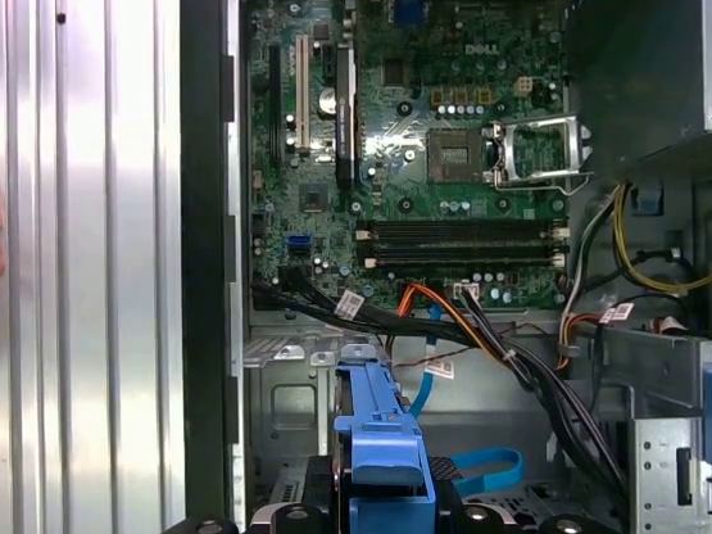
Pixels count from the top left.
Could you estimate how far the spot at [164, 304] is from the camera? Roughly is fine.
407 mm
i need the depth for the spot at [203, 154]
Roughly is fine.
236 mm
Which is at a greater distance from the camera, the spot at [1, 28] or the spot at [620, 103]?
the spot at [1, 28]
For this image, determine the depth of the spot at [434, 229]. Roughly is fine.
392 mm
Determine whether the spot at [299, 469] is located at a distance greater than 860 mm from the camera. True or false?
false
dist the spot at [1, 28] to the spot at [620, 103]? Roughly is fine.
478 mm
what's the real distance the spot at [164, 304] to the spot at [203, 154]
Roughly is fine.
208 mm
